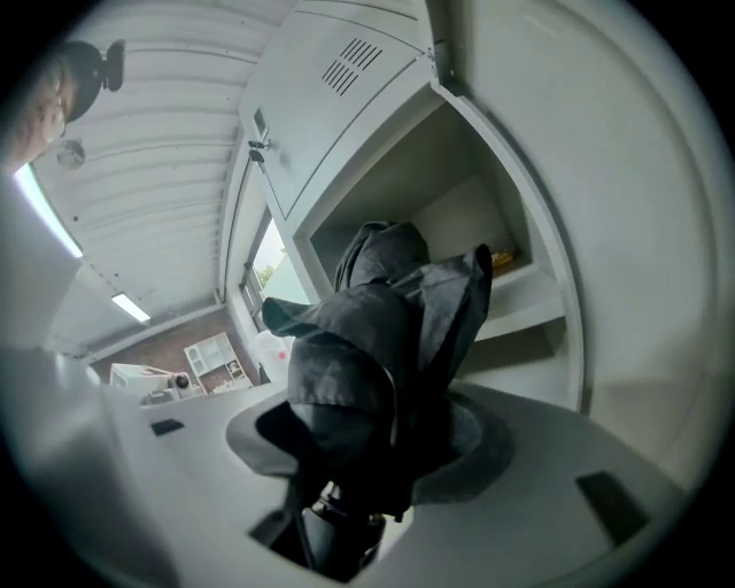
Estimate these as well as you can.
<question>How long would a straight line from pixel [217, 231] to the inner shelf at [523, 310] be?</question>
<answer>118.4in</answer>
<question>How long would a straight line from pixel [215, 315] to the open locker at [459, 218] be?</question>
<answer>199.9in</answer>
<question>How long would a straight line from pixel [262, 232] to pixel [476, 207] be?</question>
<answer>91.4in</answer>
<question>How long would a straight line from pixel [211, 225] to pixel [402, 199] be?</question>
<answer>104.0in</answer>
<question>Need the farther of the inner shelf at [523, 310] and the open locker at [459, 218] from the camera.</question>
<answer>the open locker</answer>
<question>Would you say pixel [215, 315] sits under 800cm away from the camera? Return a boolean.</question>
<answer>true</answer>
